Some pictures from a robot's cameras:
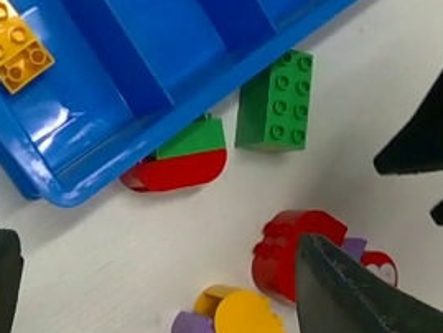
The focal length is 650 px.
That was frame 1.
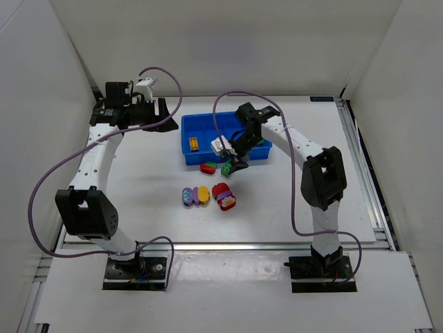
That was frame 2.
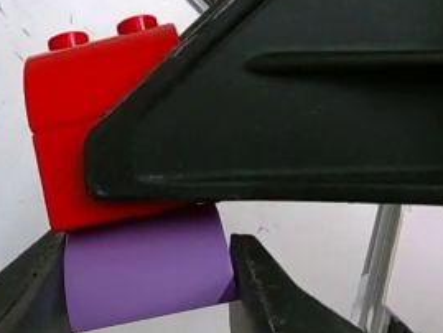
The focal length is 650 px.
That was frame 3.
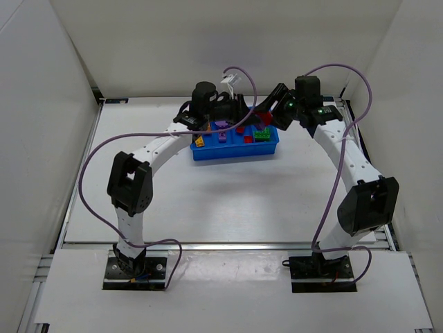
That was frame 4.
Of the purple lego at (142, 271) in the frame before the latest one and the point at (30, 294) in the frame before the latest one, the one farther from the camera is the purple lego at (142, 271) in the frame before the latest one.
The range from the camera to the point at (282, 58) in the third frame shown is 11.1 centimeters.
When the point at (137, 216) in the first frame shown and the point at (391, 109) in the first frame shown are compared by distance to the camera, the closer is the point at (137, 216) in the first frame shown.
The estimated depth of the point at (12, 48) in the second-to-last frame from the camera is 45.4 centimeters.
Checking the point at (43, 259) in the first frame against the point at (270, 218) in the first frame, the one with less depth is the point at (43, 259) in the first frame.
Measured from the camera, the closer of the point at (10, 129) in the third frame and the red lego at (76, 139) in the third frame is the red lego at (76, 139) in the third frame.
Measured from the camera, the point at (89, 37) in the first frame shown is 38.6 centimeters away.
